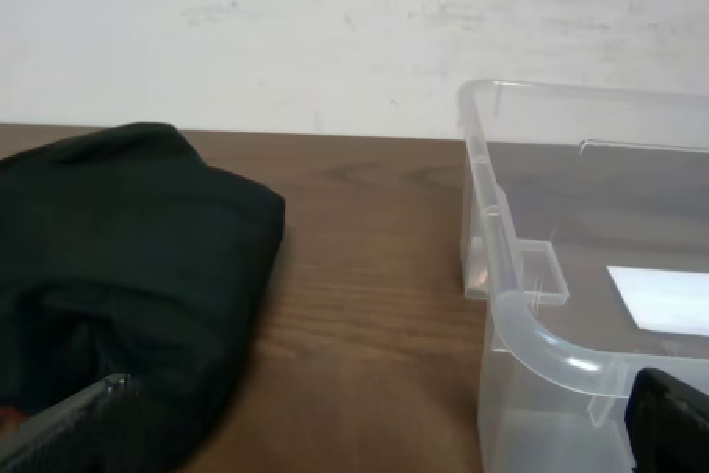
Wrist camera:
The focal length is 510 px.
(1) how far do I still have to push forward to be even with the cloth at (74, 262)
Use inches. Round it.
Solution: about 6 inches
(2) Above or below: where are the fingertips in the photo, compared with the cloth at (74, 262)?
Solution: below
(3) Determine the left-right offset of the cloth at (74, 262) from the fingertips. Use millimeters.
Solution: left 158 millimeters
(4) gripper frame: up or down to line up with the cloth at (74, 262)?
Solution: down
